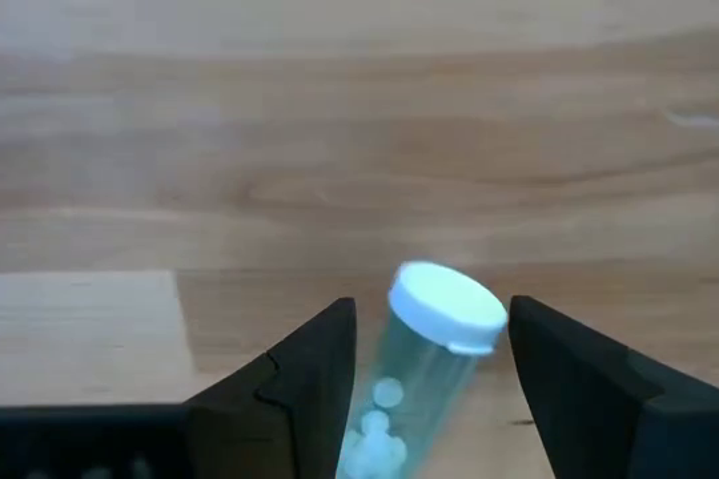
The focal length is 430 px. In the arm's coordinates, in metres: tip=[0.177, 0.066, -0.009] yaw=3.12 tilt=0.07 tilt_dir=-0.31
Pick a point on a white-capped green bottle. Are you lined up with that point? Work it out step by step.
White-capped green bottle: at (448, 318)
Where the gripper would land: (441, 314)
Error right in the picture ≈ 0.001 m
Error up in the picture ≈ 0.002 m
Picture right, in the arm's axes = (cos(yaw), sin(yaw)) = (cos(3.12), sin(3.12)) = (-1.000, 0.022)
Picture up, in the arm's axes = (-sin(yaw), cos(yaw)) = (-0.022, -1.000)
Move = error right · picture right + error up · picture up = 0.001 · (-1.000, 0.022) + 0.002 · (-0.022, -1.000) = (-0.001, -0.002) m
New position = tip + move = (0.177, 0.066) + (-0.001, -0.002) = (0.176, 0.064) m
Distance to move = √((-0.001)² + (-0.002)²) = 0.002 m
Lined up (within 0.02 m)? 0.002 < 0.02, so yes
